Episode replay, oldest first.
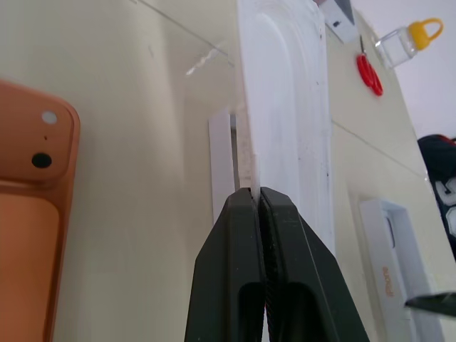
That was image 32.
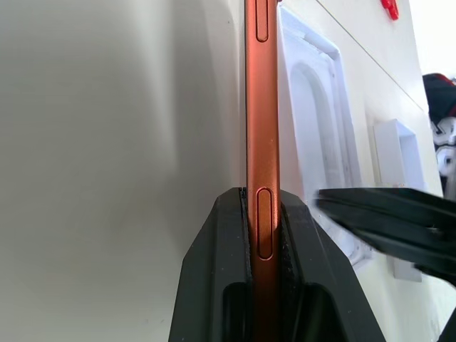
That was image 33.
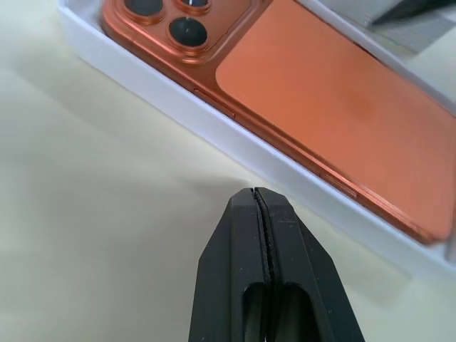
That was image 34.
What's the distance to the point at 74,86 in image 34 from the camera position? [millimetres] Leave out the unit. 109
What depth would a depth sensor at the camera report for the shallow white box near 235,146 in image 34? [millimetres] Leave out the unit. 108
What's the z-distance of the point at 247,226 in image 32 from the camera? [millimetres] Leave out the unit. 70
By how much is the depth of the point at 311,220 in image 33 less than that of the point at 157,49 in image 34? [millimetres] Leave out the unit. 26
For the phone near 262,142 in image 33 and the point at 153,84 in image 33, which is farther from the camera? point at 153,84 in image 33
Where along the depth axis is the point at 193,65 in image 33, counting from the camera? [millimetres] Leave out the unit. 143
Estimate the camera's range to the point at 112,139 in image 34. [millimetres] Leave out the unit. 106
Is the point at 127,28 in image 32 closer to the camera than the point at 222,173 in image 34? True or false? false
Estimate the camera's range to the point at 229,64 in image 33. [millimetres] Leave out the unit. 166
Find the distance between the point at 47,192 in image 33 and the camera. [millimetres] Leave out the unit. 88
